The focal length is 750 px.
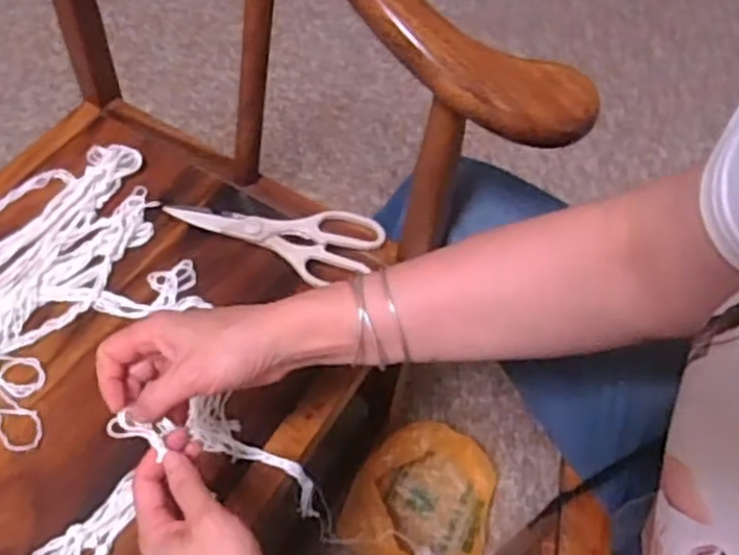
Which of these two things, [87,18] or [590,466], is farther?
[87,18]

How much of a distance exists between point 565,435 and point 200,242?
0.359m

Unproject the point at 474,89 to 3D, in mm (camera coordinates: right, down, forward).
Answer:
(65, -121, 495)

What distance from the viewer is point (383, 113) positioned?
4.542 feet

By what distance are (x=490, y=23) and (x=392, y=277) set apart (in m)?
1.205

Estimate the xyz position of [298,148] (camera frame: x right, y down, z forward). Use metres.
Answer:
(-0.134, -0.233, 1.348)

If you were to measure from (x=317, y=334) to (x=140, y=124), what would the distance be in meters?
0.438

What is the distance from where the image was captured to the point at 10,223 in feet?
2.259

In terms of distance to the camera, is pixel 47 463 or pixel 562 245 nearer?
pixel 562 245

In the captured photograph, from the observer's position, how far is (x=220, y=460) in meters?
0.576

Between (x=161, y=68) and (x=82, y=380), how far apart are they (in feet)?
3.258

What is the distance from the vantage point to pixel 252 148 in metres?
0.725

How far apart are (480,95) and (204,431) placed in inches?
12.82

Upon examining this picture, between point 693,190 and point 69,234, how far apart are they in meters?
0.532

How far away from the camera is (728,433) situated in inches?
11.23

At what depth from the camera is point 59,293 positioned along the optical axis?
2.121ft

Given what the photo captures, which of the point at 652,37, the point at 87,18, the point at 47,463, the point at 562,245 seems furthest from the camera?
the point at 652,37

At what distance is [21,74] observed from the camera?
143.2 cm

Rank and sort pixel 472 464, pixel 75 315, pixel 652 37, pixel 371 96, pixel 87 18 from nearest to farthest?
pixel 75 315 → pixel 87 18 → pixel 472 464 → pixel 371 96 → pixel 652 37

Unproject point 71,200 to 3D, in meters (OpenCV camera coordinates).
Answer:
(-0.293, -0.075, 0.703)

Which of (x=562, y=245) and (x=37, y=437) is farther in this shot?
(x=37, y=437)

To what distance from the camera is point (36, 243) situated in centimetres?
67.1

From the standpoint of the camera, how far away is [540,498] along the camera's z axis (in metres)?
1.045
